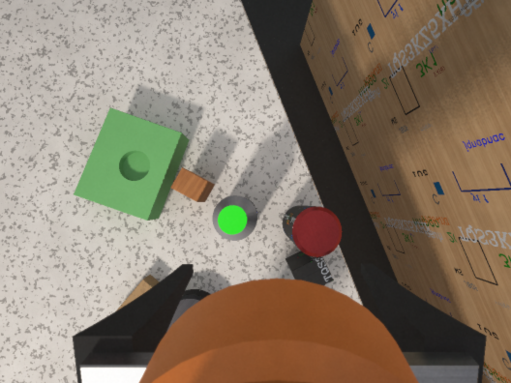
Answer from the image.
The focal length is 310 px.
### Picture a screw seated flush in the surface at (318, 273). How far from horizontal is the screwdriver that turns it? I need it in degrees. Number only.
90

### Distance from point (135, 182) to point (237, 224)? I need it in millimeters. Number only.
169

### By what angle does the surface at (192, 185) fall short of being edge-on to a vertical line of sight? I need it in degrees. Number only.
90

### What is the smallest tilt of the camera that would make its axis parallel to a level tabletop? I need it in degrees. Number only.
88

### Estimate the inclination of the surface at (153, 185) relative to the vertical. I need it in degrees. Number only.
90

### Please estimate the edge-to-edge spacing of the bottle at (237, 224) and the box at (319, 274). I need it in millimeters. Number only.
66

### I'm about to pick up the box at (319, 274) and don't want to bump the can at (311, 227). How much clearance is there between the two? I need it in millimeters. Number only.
10

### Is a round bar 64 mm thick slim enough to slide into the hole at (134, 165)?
No

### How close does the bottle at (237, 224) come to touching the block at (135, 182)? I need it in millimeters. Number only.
81

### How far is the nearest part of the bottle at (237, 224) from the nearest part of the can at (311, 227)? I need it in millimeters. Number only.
37

